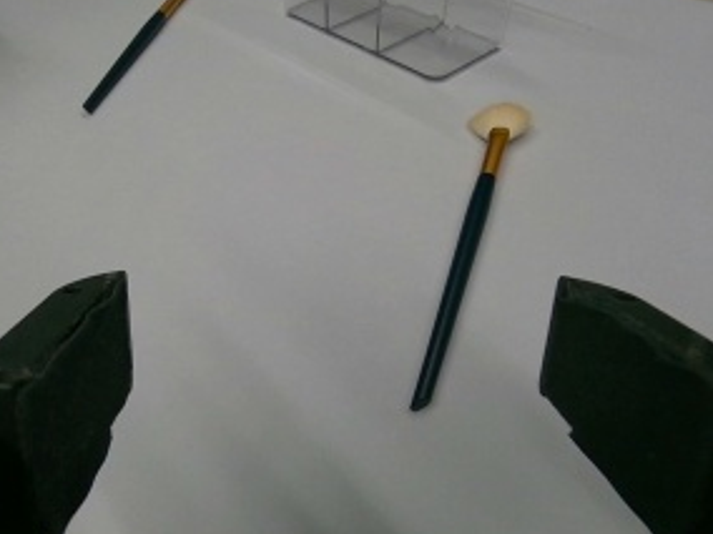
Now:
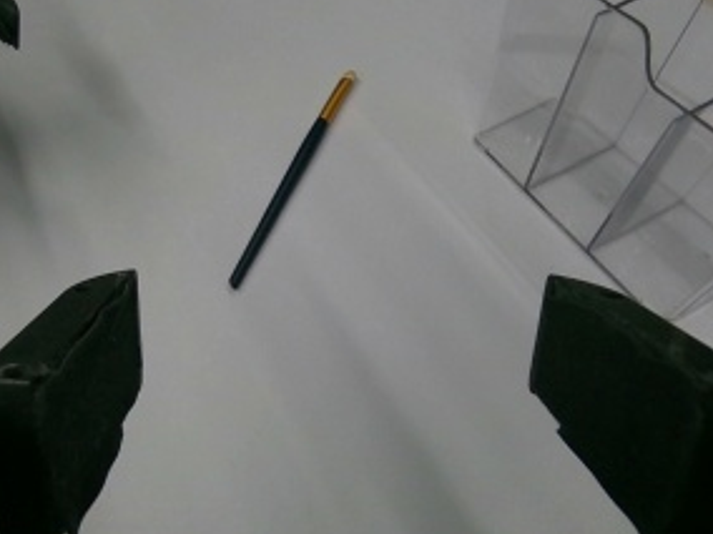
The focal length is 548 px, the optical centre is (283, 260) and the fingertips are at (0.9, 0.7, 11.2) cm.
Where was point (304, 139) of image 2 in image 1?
[146, 23]
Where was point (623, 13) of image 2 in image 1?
out of view
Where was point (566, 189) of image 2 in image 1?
[358, 27]
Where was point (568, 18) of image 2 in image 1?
out of view
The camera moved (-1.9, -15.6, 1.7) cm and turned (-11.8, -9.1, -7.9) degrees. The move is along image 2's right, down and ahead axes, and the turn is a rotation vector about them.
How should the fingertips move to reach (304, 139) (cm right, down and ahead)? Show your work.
Match in image 1: (146, 23)
Lens distortion: small
Corrected for the turn = (146, 23) rotated by (11.8, 9.1, 7.9) degrees = (270, -131)
Parallax in y = -131 − 139 = -270 px
Pixels from centre = -131 − 260 = -391 px
Depth = (focal length × move down − pixels from centre × move ahead) ÷ parallax = (548 × (-15.6) − (-391) × 1.7) ÷ (-270) = (-8548.8 − (-664.7)) ÷ (-270) = -7884.1 ÷ (-270) = 29.2 cm
Right of the camera = (x − centre x) × depth ÷ focal length = (304 − 283) × 29.2 ÷ 548 = 1.1 cm
Down from the camera = (y − centre y) × depth ÷ focal length = (139 − 260) × 29.2 ÷ 548 = -6.4 cm
Offset = (right, down, depth) − fingertips = (1.1, -6.4, 29.2) − (0.9, 0.7, 11.2) = (0.2, -7.1, 18.0) cm
Would the fingertips close on that exact spot? no
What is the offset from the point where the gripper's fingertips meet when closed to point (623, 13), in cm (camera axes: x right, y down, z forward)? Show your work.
Match in image 1: out of view, so can't triangulate
Estimated depth ≈ 17.4 cm
Right of the camera ≈ 10.9 cm
Down from the camera ≈ -8.0 cm
Offset = (right, down, depth) − fingertips = (10.9, -8.0, 17.4) − (0.9, 0.7, 11.2) = (10.0, -8.7, 6.2) cm
Would the fingertips close on that exact spot? no
